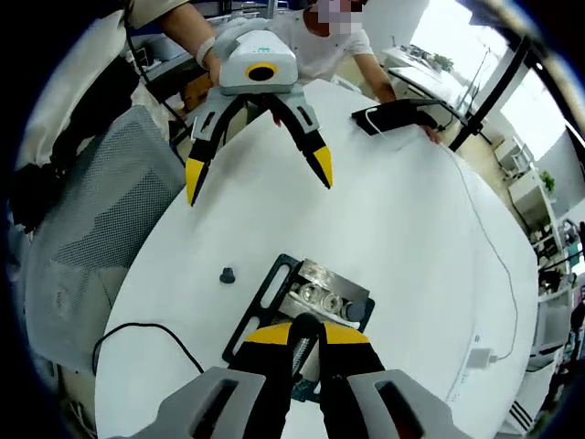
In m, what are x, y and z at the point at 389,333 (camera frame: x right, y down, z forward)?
(0.119, 0.137, 0.215)

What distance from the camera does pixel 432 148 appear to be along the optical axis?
15.58 inches

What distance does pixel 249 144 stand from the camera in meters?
0.302

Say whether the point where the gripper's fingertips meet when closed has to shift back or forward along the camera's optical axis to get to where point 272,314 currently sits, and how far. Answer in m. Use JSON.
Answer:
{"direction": "forward", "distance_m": 0.066}

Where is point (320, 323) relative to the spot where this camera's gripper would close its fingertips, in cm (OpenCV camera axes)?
(0.9, 0.2, -0.3)

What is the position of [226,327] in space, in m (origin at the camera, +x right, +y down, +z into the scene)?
(-0.087, 0.113, 0.194)

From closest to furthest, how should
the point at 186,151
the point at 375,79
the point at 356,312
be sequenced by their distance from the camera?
the point at 356,312
the point at 375,79
the point at 186,151

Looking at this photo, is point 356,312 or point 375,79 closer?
point 356,312

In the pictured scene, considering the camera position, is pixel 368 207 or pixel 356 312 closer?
pixel 356 312

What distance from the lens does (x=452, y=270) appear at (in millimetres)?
264

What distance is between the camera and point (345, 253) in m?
0.250

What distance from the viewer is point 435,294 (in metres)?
0.243

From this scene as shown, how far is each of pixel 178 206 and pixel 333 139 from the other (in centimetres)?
29.1

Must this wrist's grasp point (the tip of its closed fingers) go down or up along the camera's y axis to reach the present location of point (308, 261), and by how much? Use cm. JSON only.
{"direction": "up", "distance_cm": 3.1}

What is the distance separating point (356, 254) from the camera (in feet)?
0.825

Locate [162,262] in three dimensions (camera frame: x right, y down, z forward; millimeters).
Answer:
(-186, 42, 210)

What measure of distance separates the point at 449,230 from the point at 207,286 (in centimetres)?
41.4

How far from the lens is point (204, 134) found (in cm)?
16.5

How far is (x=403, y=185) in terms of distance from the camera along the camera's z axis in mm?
316

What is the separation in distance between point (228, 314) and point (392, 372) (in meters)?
0.198

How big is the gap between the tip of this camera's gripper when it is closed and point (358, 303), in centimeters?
6.4

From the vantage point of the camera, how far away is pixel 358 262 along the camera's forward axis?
9.74 inches

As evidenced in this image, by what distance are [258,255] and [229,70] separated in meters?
0.206

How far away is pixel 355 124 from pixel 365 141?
55 mm

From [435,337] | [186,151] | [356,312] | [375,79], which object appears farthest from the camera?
[186,151]

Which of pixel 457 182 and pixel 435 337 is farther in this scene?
pixel 457 182

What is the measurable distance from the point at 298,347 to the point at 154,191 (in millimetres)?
298
